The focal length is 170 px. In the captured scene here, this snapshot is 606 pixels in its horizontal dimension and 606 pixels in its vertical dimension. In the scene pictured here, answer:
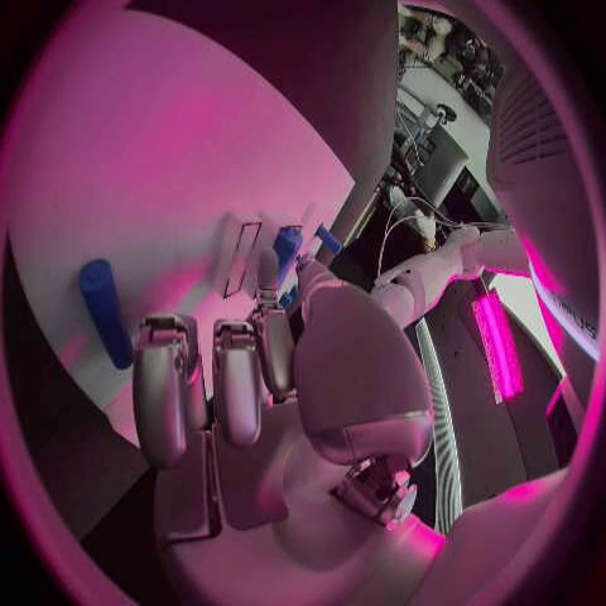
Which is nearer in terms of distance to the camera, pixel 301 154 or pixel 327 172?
pixel 301 154

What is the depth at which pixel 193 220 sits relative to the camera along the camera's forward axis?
0.077m

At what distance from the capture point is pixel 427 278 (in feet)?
1.073

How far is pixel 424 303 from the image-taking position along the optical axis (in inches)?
12.82

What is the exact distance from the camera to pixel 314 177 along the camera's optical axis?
0.157 metres

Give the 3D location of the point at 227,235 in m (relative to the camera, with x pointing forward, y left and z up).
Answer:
(0.104, 0.047, 0.036)

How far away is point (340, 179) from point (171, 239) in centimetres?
22.6

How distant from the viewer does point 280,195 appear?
13.1 cm

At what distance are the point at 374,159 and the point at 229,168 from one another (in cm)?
37.0

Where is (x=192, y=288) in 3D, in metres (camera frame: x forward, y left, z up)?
(0.105, 0.074, 0.008)

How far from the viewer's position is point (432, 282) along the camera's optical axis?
0.326 meters

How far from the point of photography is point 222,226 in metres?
0.099

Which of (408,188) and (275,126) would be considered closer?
(275,126)

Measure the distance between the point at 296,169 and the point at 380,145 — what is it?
29.5 centimetres

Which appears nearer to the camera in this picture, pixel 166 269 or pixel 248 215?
pixel 166 269

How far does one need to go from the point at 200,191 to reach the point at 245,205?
38 mm

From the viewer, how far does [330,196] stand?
223mm
